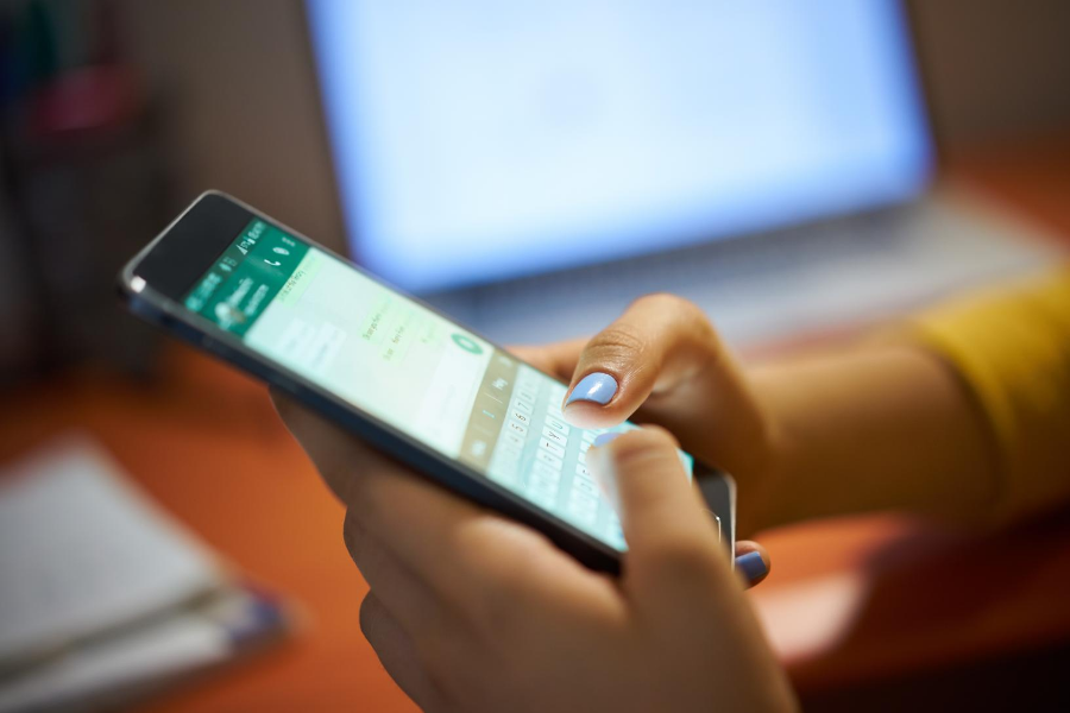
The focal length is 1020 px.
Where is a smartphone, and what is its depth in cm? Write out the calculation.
Pixel: (385, 372)
Edge pixels: (157, 239), (732, 543)
Size in the image = √((732 - 157)² + (543 - 239)²) = 650 px
Actual size ≈ 13.5 cm
Depth = focal length · actual size / size in the image = 1020 · 13.5 / 650 = 21.2 cm
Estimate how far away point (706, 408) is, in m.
0.274
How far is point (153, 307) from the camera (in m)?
0.195
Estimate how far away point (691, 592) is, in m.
0.174
